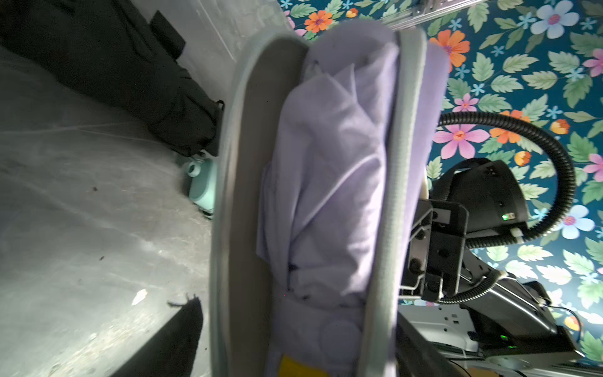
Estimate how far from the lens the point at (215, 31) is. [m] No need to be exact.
Roughly 0.31 m from the viewpoint.
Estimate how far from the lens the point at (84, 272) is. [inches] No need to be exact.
Depth: 6 in.
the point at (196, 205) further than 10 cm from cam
Yes
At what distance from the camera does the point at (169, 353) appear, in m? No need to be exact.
That's 0.07 m.
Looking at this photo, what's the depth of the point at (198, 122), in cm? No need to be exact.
Depth: 21 cm.
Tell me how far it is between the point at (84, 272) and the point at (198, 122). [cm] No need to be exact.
Looks like 14 cm.
